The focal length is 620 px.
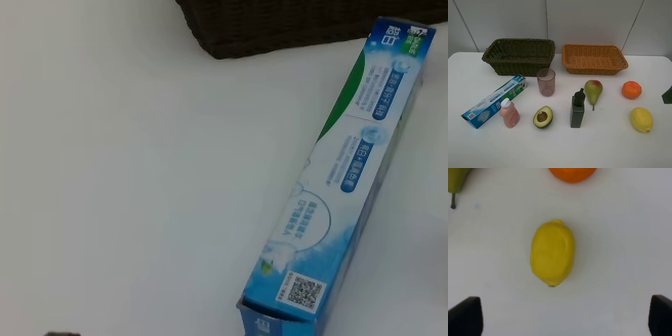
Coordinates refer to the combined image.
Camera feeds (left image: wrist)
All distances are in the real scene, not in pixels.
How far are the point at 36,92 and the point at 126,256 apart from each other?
172 millimetres

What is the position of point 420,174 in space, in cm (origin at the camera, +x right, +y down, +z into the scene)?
(13.3, 0.5, 41.7)

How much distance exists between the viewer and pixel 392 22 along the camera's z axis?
0.43 metres

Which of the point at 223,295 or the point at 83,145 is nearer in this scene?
the point at 223,295

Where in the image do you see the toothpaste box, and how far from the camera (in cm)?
(343,191), 34.5 cm

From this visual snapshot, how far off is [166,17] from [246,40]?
90 mm

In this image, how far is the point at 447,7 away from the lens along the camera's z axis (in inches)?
19.26

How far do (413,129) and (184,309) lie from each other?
207 mm

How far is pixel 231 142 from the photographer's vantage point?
45.2 cm

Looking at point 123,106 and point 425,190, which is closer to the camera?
point 425,190

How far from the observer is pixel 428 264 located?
0.38 meters

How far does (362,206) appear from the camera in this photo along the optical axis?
0.34m

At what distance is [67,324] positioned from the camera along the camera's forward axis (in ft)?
1.24

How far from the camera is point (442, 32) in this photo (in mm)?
501

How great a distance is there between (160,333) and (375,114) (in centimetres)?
18.5

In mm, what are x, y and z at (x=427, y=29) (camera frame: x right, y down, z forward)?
(138, -94, 421)

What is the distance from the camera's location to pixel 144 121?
0.47 meters
